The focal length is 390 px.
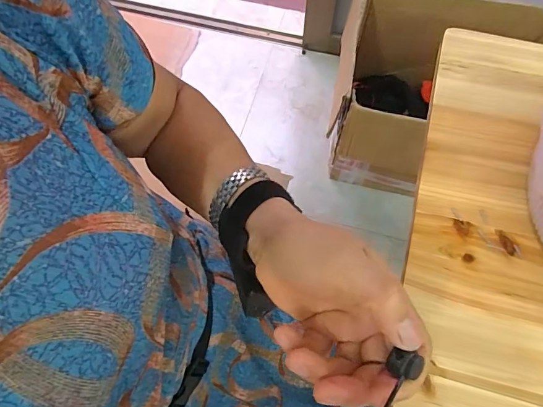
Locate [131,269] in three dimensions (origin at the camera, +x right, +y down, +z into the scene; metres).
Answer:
(-0.087, 0.041, 0.244)

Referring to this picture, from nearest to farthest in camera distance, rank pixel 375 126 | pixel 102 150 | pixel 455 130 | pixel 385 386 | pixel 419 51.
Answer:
1. pixel 385 386
2. pixel 102 150
3. pixel 455 130
4. pixel 375 126
5. pixel 419 51

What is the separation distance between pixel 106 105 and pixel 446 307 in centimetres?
31.1

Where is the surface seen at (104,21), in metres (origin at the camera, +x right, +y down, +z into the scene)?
(-0.098, -0.107, 0.231)

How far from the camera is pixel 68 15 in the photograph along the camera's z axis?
0.20 meters

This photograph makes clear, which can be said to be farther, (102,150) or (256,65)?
(256,65)

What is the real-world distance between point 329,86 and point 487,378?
3.856 feet

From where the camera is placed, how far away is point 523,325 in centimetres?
33.3

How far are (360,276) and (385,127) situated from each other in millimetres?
803

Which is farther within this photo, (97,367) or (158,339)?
(158,339)

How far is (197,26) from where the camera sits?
1.49m

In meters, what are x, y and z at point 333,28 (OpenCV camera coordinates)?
(0.221, -0.631, 1.409)

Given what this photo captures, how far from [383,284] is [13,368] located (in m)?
0.19

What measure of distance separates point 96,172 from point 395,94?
1192 millimetres

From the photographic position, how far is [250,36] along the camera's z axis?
1477mm

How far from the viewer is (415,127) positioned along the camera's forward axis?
89.4 centimetres

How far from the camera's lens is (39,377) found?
20.6 cm

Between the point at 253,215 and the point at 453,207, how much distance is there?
8.60 inches

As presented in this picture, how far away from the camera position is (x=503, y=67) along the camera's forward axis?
441mm

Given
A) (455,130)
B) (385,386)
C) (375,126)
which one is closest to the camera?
(385,386)

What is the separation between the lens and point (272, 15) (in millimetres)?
1505

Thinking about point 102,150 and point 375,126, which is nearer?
point 102,150

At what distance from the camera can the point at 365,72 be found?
1.31 m
